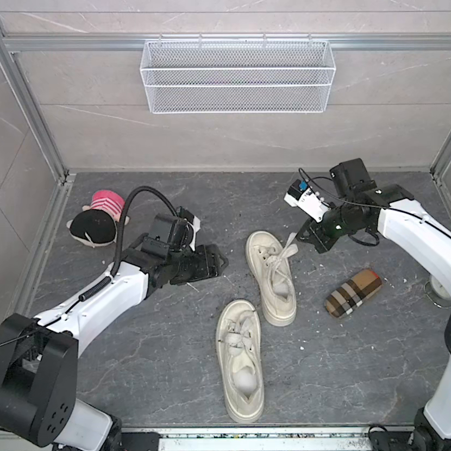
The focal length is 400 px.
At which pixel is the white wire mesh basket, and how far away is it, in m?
(171, 83), 0.956 m
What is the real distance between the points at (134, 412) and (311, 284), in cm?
49.3
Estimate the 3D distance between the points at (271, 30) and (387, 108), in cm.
40.3
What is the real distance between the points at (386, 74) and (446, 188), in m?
0.474
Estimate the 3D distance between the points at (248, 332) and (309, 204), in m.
0.296
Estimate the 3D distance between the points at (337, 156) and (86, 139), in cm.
76.6
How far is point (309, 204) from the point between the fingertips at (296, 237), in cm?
11.2
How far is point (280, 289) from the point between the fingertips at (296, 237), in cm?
13.0
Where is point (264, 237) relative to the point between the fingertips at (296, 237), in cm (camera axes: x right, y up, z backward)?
-6.1, -1.1, -13.4
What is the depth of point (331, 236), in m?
0.795
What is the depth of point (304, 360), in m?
0.871
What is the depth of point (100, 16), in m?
0.903
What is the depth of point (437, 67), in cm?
100.6
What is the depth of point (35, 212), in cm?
114.6
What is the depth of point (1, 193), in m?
0.961
